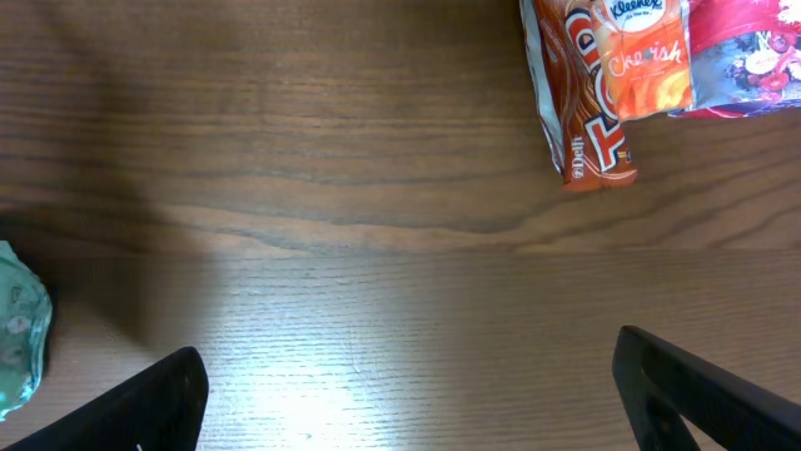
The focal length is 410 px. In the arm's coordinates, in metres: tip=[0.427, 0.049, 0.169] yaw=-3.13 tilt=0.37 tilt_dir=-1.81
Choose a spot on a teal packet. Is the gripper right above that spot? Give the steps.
Teal packet: at (26, 307)
Going straight down, the gripper lands at: (372, 258)
Gap right in the image ≈ -0.201 m
Gap up in the image ≈ -0.024 m
Image right, in the arm's axes = (cos(yaw), sin(yaw)) = (cos(-3.13), sin(-3.13)) = (-1.000, -0.012)
Image up, in the arm's axes = (-sin(yaw), cos(yaw)) = (0.012, -1.000)
Move = gap right · image right + gap up · image up = -0.201 · (-1.000, -0.012) + (-0.024) · (0.012, -1.000) = (0.201, 0.026) m
Goal = tip + move = (0.427, 0.049) + (0.201, 0.026) = (0.628, 0.075) m
Distance to move = √(0.201² + 0.026²) = 0.203 m
Lined up (within 0.02 m)? 0.203 ≥ 0.02, so no
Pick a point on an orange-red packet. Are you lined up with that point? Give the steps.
Orange-red packet: at (641, 29)
Going straight down, the gripper lands at: (372, 258)
Gap right in the image ≈ 0.155 m
Gap up in the image ≈ 0.139 m
Image right, in the arm's axes = (cos(yaw), sin(yaw)) = (cos(-3.13), sin(-3.13)) = (-1.000, -0.012)
Image up, in the arm's axes = (-sin(yaw), cos(yaw)) = (0.012, -1.000)
Move = gap right · image right + gap up · image up = 0.155 · (-1.000, -0.012) + 0.139 · (0.012, -1.000) = (-0.153, -0.141) m
Goal = tip + move = (0.427, 0.049) + (-0.153, -0.141) = (0.274, -0.092) m
Distance to move = √((-0.153)² + (-0.141)²) = 0.208 m
Lined up (within 0.02 m)? 0.208 ≥ 0.02, so no
